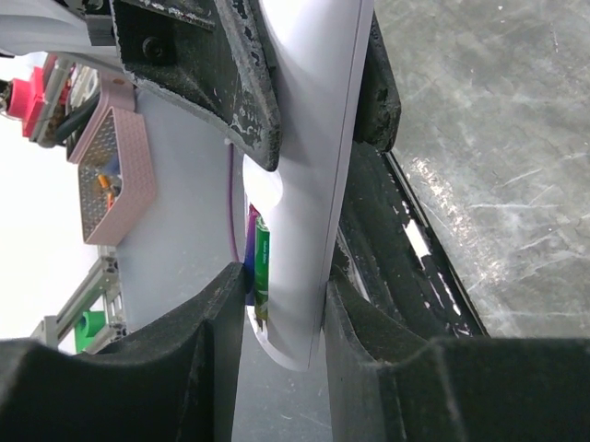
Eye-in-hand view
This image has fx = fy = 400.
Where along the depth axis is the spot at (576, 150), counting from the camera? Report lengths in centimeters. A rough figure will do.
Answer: 23 cm or so.
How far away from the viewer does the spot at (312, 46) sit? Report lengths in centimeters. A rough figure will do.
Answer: 8 cm.
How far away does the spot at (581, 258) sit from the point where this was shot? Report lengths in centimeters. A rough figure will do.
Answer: It's about 22 cm away.
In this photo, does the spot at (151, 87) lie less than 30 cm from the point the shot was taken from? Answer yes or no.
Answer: yes
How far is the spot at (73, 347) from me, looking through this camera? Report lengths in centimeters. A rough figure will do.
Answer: About 80 cm from the camera.
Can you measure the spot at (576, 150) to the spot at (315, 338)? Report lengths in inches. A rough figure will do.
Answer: Approximately 8 in.
